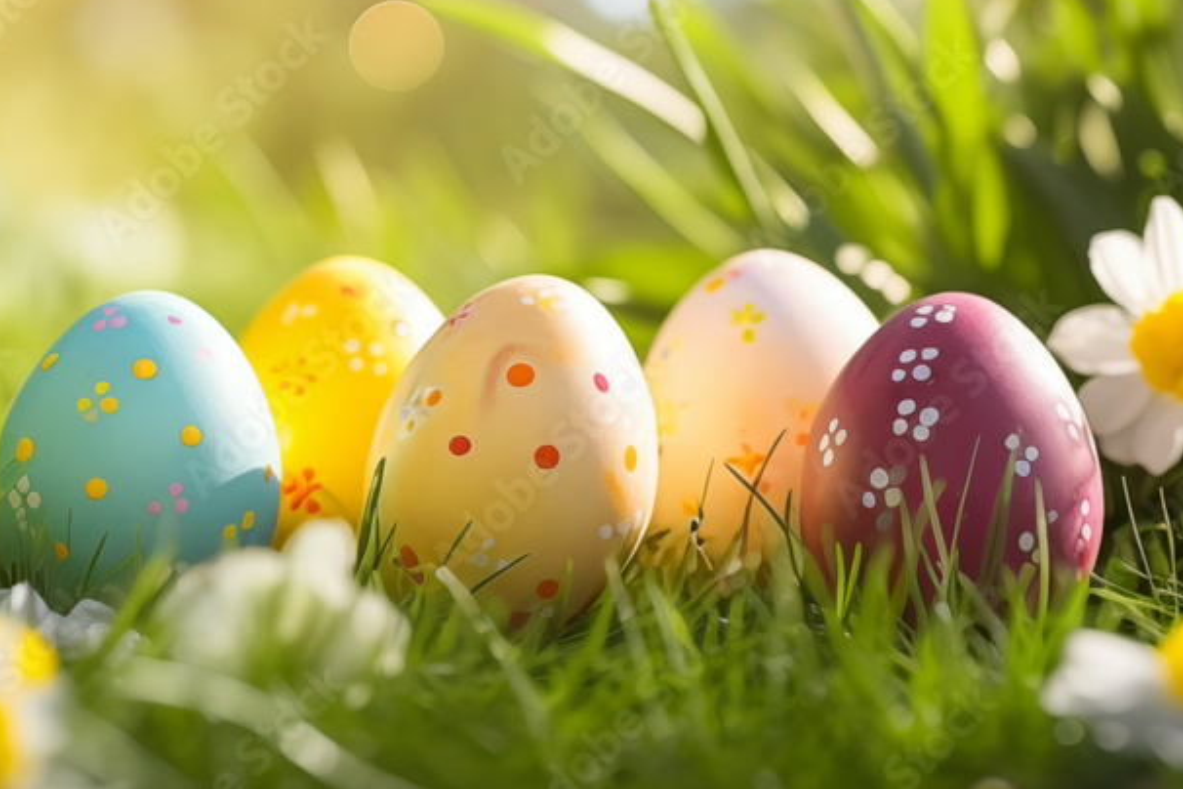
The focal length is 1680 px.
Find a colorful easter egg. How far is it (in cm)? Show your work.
Location: (518, 452)
Opposite edges: (490, 608), (549, 276)
Span in pixels = √((549 - 490)² + (608 - 276)²) = 337 px
True span ≈ 5.4 cm
Depth = focal length · true span / span in pixels = 1680 · 5.4 / 337 = 26.9 cm
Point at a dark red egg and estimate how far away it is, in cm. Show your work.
Location: (953, 442)
Opposite edges: (816, 422), (1098, 477)
Span in pixels = √((1098 - 816)² + (477 - 422)²) = 287 px
True span ≈ 4.5 cm
Depth = focal length · true span / span in pixels = 1680 · 4.5 / 287 = 26.3 cm
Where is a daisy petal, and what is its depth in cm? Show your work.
Location: (1103, 676)
Opposite edges: (1039, 690), (1164, 668)
Span in pixels = √((1164 - 1039)² + (690 - 668)²) = 127 px
True span ≈ 1.5 cm
Depth = focal length · true span / span in pixels = 1680 · 1.5 / 127 = 19.8 cm
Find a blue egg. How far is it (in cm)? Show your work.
Location: (133, 450)
Opposite edges: (12, 575), (235, 340)
Span in pixels = √((235 - 12)² + (575 - 340)²) = 324 px
True span ≈ 5.3 cm
Depth = focal length · true span / span in pixels = 1680 · 5.3 / 324 = 27.5 cm
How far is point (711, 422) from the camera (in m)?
0.296
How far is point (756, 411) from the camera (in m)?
0.293
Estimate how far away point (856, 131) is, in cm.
40.7
